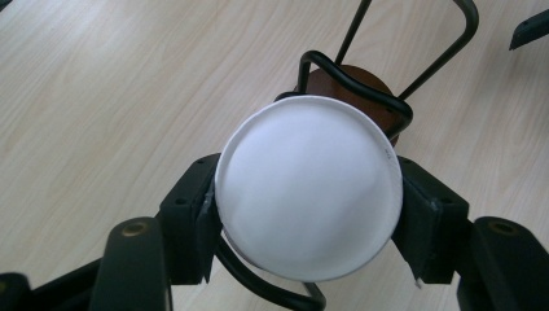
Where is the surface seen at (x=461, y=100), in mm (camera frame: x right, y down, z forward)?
(190, -55, 280)

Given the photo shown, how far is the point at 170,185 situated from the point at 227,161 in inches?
7.41

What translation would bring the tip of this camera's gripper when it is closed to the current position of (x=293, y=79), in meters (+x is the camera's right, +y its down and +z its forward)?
(0.009, -0.082, 0.169)

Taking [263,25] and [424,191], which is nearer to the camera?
[424,191]

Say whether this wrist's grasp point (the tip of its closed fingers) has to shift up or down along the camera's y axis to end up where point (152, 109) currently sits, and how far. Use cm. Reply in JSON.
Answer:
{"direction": "up", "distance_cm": 5.1}

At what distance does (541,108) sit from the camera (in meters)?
0.280

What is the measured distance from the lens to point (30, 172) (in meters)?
0.251

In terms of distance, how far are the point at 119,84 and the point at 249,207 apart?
257 mm

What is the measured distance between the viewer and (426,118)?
0.900 feet

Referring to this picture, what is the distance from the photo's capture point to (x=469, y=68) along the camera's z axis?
0.290m

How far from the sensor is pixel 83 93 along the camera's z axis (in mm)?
272

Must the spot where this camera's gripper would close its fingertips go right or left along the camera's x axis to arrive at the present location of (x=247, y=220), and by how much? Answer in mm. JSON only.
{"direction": "left", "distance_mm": 18}

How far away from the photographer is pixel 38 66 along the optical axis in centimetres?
27.8

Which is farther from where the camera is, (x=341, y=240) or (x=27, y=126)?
(x=27, y=126)

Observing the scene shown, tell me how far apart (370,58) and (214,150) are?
0.185 meters

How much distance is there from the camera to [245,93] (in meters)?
0.276

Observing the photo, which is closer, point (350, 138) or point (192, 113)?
point (350, 138)

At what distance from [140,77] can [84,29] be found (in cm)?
8.5

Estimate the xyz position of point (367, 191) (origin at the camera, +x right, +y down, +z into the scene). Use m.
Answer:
(0.027, 0.010, 0.080)

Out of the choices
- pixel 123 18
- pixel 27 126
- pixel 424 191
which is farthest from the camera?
pixel 123 18

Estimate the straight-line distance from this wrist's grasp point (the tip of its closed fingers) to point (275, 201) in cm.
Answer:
3.4

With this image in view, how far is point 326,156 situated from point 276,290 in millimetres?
67

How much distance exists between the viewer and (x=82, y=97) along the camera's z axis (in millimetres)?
271

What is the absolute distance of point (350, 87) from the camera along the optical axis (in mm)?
141

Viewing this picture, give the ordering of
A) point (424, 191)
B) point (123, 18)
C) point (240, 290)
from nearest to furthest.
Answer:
point (424, 191), point (240, 290), point (123, 18)

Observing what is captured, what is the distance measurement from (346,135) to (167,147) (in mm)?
215

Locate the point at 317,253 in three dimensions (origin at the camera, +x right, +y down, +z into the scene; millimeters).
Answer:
(12, 27, 78)
